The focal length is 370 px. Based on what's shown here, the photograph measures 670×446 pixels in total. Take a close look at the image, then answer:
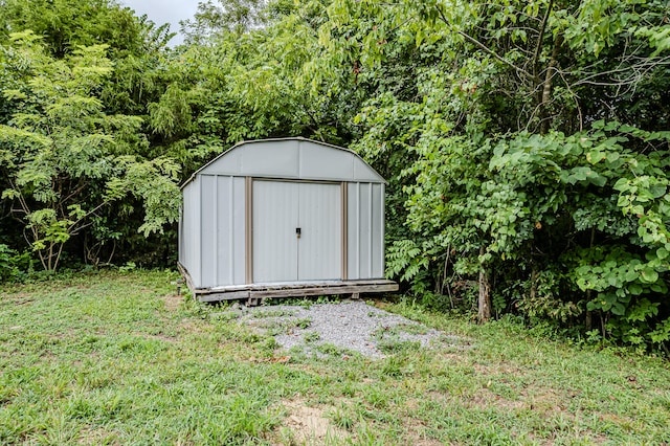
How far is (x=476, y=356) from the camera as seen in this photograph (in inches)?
131

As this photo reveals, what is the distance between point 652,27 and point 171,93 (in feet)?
24.6

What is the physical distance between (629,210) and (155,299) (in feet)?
18.0

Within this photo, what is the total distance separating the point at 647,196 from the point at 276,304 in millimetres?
4167

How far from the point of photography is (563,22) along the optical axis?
3.28 meters

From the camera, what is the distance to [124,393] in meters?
2.29

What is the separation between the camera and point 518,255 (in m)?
4.38

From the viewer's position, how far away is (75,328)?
3.76 m

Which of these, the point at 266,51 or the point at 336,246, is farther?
the point at 266,51

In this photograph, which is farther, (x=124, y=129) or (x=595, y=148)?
(x=124, y=129)

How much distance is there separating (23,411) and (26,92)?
6.86 m

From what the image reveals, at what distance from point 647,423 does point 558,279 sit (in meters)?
2.08

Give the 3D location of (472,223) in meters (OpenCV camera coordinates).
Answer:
(1.55, 0.01, 4.20)

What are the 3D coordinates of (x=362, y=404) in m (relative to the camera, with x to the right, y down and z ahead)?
(0.17, 1.11, 2.29)

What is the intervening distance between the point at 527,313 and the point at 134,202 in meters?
7.56

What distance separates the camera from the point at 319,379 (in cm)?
265

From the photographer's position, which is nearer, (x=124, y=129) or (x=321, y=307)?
(x=321, y=307)

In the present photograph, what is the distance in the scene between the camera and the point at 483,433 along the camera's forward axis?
2.01 meters

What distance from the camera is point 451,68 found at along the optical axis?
4934 mm

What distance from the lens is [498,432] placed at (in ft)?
6.64

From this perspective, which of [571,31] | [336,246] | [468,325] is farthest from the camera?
[336,246]

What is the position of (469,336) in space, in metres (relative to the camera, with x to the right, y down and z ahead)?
(1.46, 1.23, 4.05)

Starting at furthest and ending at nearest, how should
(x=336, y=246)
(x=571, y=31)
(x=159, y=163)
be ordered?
(x=159, y=163) → (x=336, y=246) → (x=571, y=31)
